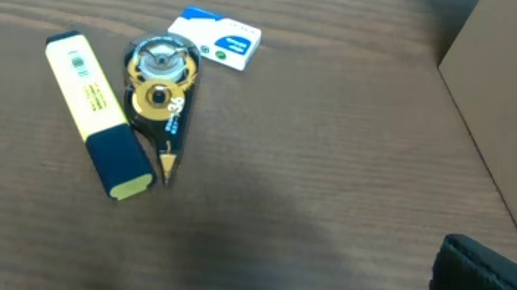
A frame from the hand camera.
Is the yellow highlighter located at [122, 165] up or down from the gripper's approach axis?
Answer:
down
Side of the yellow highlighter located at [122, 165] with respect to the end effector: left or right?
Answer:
left
